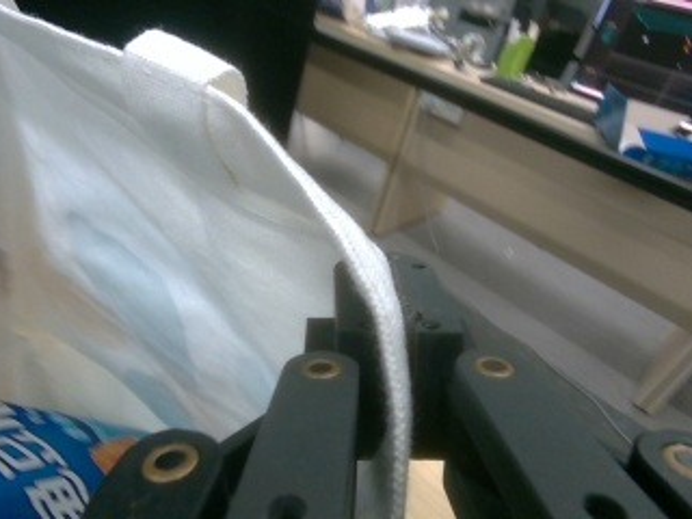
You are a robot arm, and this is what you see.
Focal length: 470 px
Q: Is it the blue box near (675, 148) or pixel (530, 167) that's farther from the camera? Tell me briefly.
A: Pixel (530, 167), by depth.
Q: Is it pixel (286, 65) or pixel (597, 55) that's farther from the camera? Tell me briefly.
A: Pixel (597, 55), by depth.
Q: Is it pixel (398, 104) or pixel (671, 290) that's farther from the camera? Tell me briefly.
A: Pixel (398, 104), by depth.
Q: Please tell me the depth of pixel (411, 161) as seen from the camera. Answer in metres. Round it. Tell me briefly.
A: Around 1.9m.
